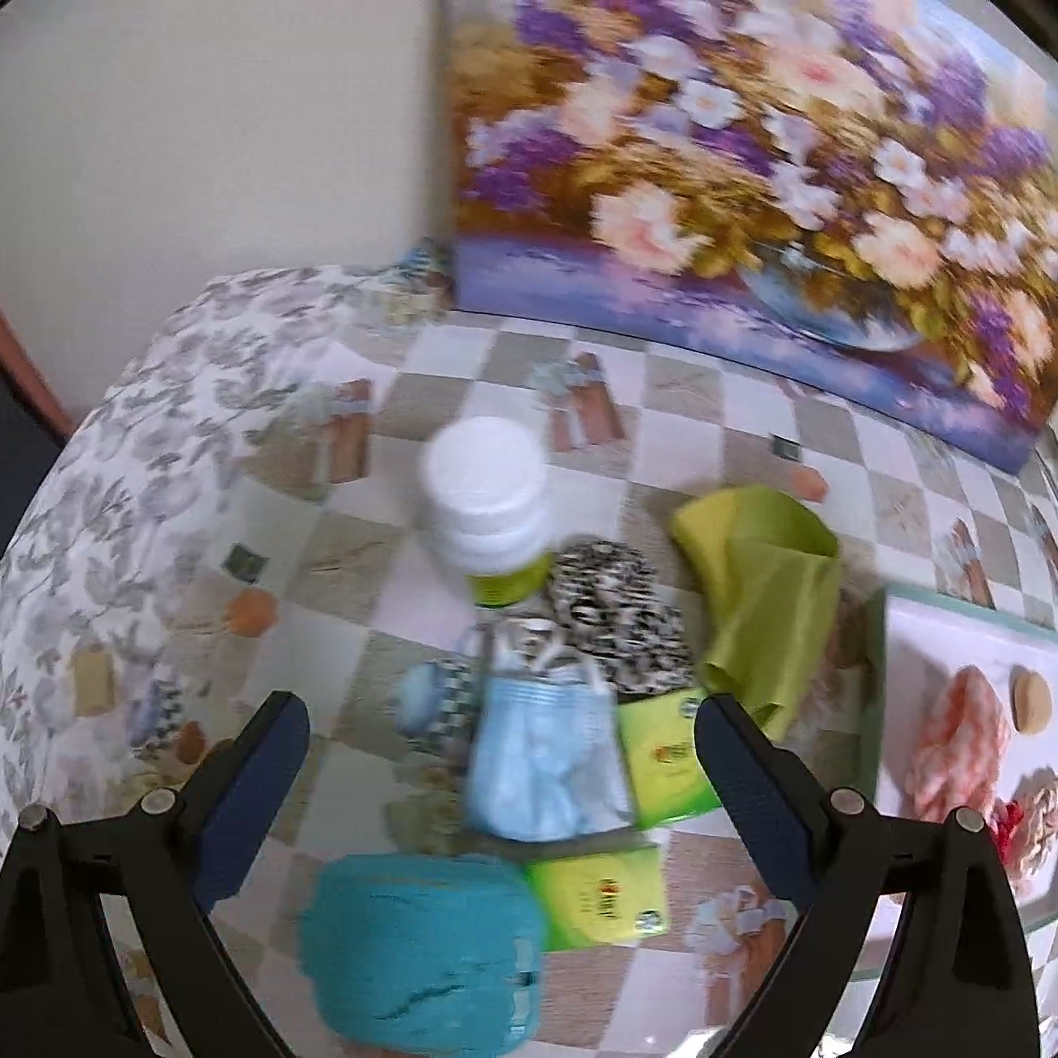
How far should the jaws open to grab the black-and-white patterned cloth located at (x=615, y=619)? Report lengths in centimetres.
About 5.1 centimetres.
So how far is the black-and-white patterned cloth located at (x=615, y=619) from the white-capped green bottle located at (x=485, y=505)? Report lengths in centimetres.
Looks like 9.1 centimetres.
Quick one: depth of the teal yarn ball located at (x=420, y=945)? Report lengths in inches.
The camera is 5.0 inches from the teal yarn ball located at (x=420, y=945).
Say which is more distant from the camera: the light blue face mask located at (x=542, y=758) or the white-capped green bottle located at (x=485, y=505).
The farther one is the light blue face mask.
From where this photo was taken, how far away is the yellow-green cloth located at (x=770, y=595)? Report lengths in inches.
8.6 inches from the camera.
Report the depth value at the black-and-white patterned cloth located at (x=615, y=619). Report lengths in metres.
It's 0.234 metres away.
